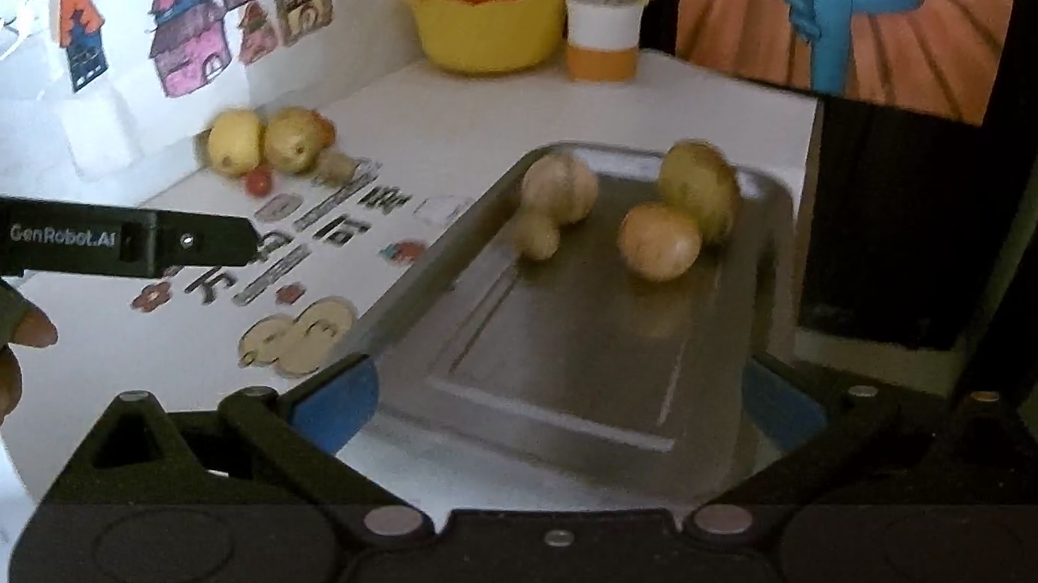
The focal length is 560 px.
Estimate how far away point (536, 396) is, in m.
0.255
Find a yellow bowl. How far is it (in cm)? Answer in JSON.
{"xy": [505, 35], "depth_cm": 58.4}
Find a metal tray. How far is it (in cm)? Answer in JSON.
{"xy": [576, 368], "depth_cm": 27.0}
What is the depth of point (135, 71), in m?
0.357
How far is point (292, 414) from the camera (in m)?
0.087
